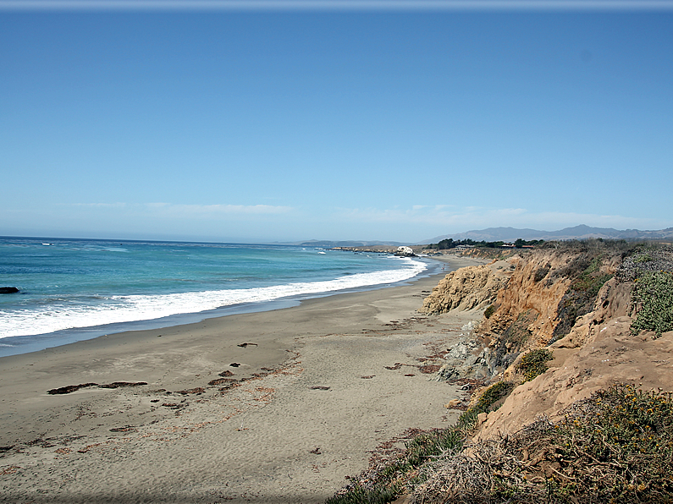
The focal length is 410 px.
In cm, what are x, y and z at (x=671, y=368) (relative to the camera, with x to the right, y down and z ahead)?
(440, 153, 540)

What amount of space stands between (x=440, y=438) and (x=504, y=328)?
25.4 ft

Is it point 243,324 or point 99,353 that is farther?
point 243,324

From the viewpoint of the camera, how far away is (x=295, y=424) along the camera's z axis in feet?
29.3

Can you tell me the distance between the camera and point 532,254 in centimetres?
1487

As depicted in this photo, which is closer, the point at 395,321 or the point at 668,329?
the point at 668,329

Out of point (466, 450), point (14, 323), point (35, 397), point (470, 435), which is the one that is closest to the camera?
point (466, 450)

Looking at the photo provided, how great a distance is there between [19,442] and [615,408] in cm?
1020

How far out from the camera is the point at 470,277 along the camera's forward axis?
80.1 feet

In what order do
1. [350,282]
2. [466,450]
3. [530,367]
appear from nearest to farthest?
[466,450], [530,367], [350,282]

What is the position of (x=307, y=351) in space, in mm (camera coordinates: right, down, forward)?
(-1107, 3835, 15732)

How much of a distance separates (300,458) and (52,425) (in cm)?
568

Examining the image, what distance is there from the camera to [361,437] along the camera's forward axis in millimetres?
8188

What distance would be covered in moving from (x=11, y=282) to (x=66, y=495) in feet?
106

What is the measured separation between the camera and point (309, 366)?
1366cm

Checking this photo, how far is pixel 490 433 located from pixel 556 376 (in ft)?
4.97

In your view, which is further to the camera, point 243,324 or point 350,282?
point 350,282

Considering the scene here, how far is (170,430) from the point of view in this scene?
28.3 ft

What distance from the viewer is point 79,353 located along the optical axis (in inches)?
579

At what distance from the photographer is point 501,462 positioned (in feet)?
14.2

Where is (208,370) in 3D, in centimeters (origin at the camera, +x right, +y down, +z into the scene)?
(-412, 384, 1316)

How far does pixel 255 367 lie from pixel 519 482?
10.8 metres

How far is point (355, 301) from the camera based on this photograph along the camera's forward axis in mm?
29740
